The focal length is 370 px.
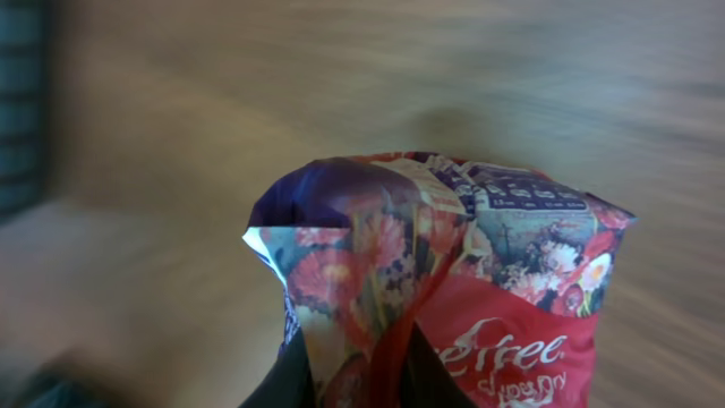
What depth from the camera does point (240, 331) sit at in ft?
1.094

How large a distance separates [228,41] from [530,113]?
0.224m

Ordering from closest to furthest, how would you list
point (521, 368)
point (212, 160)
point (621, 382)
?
1. point (521, 368)
2. point (621, 382)
3. point (212, 160)

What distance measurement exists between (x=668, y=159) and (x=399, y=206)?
0.225 m

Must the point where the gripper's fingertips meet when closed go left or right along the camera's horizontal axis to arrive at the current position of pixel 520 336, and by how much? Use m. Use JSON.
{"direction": "right", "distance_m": 0.044}

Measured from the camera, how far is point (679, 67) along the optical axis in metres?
0.205

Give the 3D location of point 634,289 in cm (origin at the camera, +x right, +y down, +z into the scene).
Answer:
(17.7, 5.6, 23.4)

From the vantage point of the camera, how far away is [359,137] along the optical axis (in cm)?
26.5

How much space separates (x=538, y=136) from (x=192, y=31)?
0.876 feet

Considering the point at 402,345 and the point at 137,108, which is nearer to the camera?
the point at 402,345

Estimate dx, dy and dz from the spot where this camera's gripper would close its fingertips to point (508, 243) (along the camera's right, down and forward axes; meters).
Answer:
(0.039, -0.024, 0.001)

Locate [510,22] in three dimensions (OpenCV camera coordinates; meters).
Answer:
(0.093, -0.111, 0.223)

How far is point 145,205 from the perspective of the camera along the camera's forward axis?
1.099 feet

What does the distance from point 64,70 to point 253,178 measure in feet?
0.688

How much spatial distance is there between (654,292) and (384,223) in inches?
9.76

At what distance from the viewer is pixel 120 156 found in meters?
0.332

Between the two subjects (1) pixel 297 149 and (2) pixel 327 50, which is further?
(1) pixel 297 149

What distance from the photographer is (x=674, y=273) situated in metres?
0.225

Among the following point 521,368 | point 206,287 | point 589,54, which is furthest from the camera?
point 206,287

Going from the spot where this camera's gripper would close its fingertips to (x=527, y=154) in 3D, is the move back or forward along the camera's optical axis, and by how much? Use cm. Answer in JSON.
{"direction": "forward", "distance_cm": 14.1}

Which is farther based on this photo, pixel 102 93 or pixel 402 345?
pixel 102 93

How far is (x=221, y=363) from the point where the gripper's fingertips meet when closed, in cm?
30.9

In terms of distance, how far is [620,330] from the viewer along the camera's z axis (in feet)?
0.791

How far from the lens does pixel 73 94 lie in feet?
1.091

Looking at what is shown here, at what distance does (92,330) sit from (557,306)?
1.521ft

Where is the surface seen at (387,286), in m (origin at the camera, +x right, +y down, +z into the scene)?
(0.006, 0.016, 0.072)

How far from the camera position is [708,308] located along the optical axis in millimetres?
224
